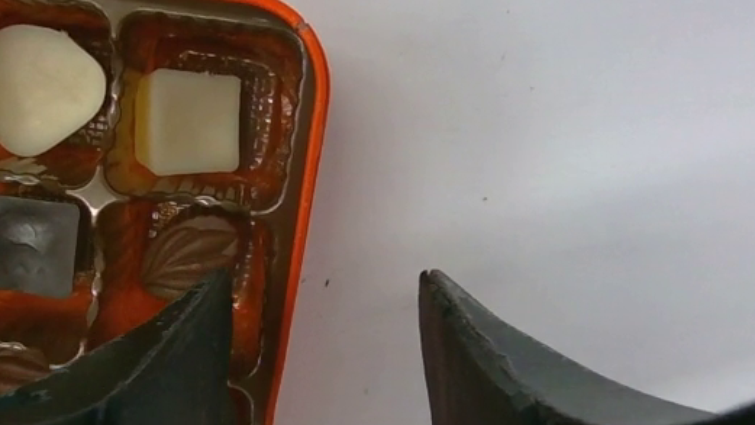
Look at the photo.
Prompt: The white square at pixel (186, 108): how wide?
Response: 27 mm.

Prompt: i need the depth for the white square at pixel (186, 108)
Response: 164 mm.

